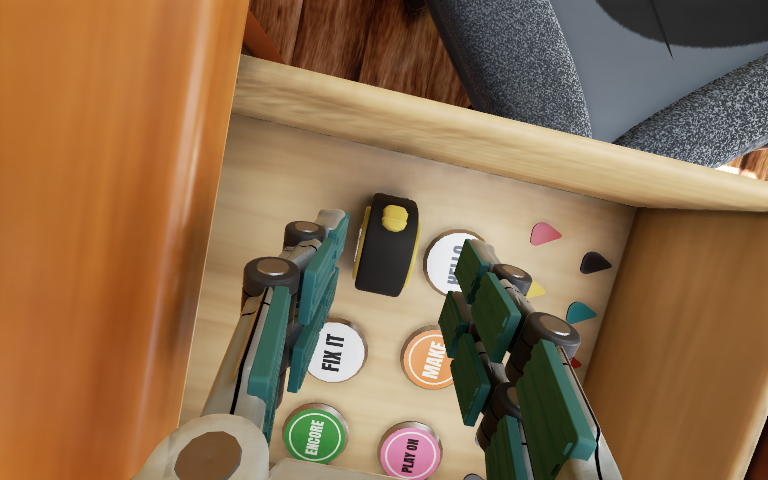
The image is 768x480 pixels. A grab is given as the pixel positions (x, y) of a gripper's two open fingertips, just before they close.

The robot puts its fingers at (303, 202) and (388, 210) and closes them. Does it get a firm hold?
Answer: No

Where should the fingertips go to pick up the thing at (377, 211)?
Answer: [[343, 233], [427, 252]]

